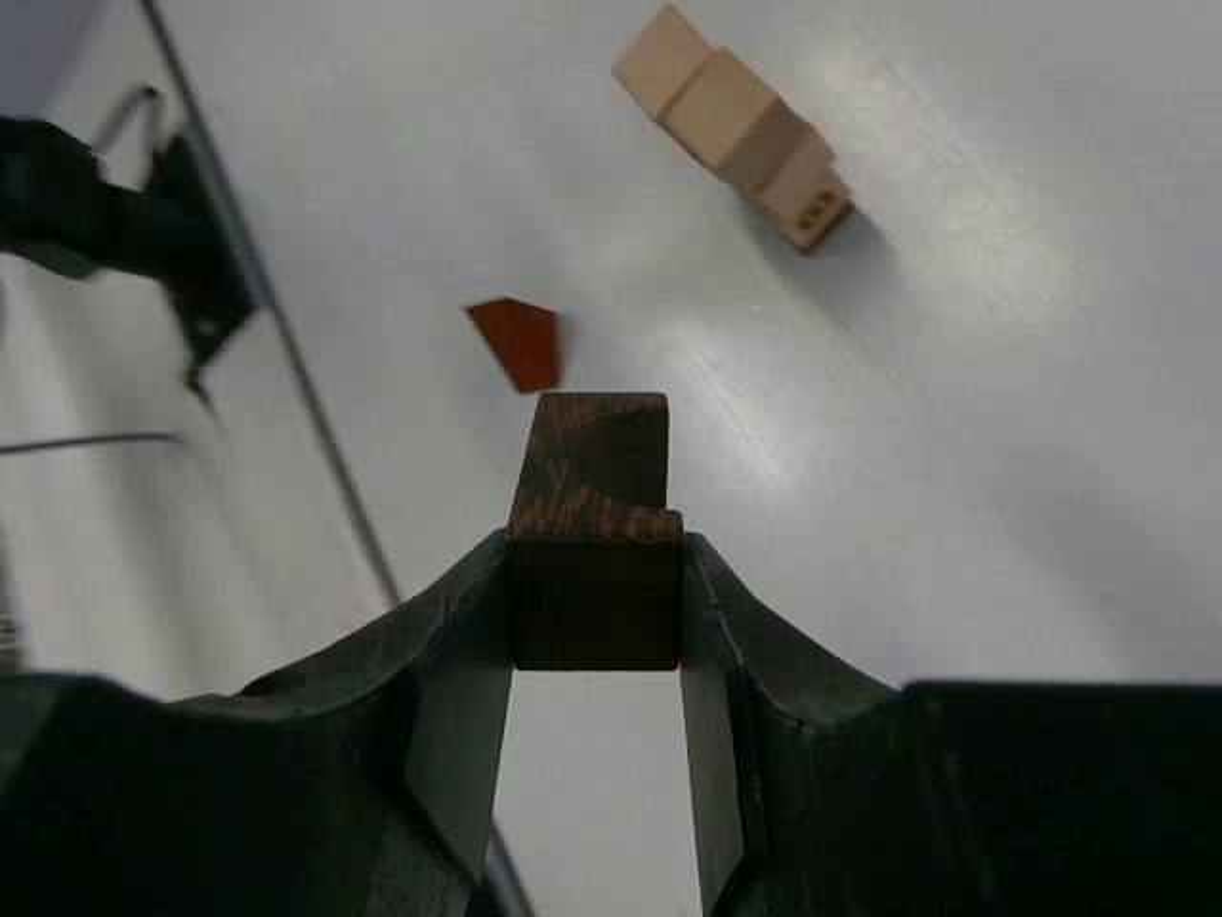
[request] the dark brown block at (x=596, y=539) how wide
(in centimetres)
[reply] 2.9 centimetres.
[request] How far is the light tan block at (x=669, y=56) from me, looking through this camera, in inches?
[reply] 10.0 inches.
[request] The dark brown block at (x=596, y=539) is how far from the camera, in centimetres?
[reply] 12.6 centimetres.
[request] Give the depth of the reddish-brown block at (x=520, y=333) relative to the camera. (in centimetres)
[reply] 39.6 centimetres.
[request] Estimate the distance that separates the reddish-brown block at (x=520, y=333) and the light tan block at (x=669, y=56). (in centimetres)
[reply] 17.4 centimetres.
